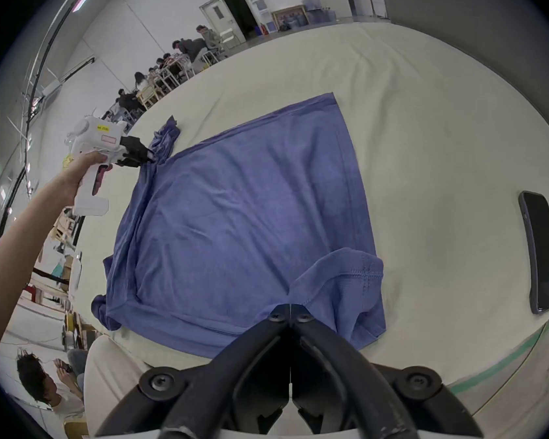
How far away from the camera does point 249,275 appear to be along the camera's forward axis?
193 millimetres

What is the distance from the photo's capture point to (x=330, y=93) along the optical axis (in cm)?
26.8

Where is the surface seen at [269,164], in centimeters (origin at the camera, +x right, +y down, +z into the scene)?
(-0.7, -7.4, 24.5)

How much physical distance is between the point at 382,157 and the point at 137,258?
0.43 meters

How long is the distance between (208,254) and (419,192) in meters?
0.26

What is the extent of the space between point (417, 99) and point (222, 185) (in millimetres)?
342

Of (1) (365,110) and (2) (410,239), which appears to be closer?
(2) (410,239)

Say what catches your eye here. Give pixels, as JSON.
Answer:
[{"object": "dark phone", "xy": [540, 253]}]

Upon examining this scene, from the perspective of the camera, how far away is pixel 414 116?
188 mm

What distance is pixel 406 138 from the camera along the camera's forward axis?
0.588 ft

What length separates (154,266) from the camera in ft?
0.82

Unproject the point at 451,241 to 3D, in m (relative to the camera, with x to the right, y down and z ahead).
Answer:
(0.167, 0.020, 0.121)

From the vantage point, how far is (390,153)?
0.595ft

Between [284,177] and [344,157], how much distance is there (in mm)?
79

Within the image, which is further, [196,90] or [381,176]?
[196,90]

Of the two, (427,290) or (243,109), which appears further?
(243,109)

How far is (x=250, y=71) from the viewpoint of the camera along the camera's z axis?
0.49 metres

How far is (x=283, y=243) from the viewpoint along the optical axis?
19.5 centimetres
